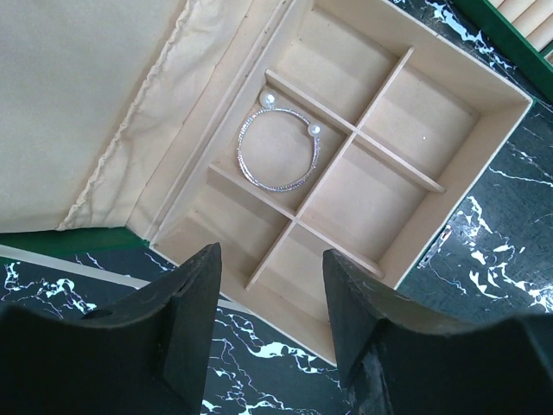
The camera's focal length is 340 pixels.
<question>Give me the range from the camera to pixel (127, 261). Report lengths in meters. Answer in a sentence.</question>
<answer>The distance from the camera to pixel (127, 261) is 0.312 m.</answer>
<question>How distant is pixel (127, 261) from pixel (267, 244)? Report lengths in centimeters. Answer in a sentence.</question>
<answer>The distance from pixel (267, 244) to pixel (127, 261) is 13.3 cm.</answer>
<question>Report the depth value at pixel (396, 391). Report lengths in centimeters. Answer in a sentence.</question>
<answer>In camera coordinates, pixel (396, 391) has a depth of 6.3 cm.</answer>
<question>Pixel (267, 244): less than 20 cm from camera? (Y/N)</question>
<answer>N</answer>
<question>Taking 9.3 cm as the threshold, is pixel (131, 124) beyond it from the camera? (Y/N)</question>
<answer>Y</answer>
